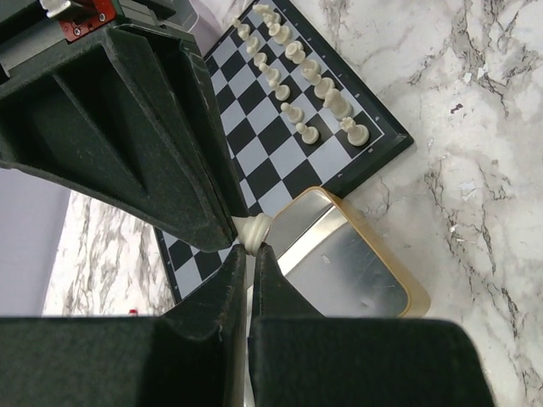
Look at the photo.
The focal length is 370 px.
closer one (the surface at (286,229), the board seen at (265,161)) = surface at (286,229)
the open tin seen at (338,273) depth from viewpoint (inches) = 12
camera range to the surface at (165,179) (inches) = 5
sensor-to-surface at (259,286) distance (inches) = 4
